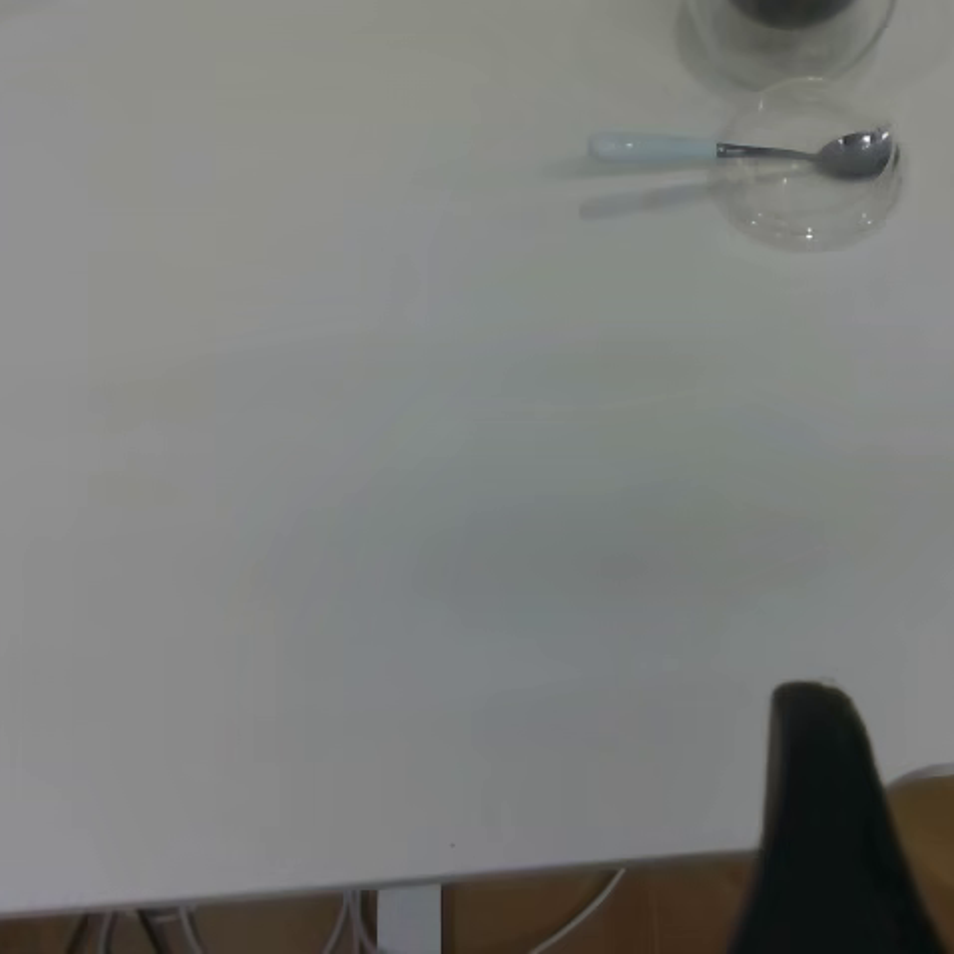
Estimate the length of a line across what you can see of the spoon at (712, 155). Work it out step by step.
True span ≈ 13.8 cm
Opposite edges: (595, 157), (891, 153)
Apparent span = √((891 − 595)² + (157 − 153)²) = 296 px
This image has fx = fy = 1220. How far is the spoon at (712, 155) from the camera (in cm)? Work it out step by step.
Depth = focal length × true span / apparent span = 1220 × 13.8 / 296 = 56.9 cm
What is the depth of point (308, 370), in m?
0.54
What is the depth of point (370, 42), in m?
0.61
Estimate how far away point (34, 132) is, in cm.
59.3
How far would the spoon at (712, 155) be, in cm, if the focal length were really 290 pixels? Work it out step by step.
Depth = focal length × true span / apparent span = 290 × 13.8 / 296 = 13.5 cm
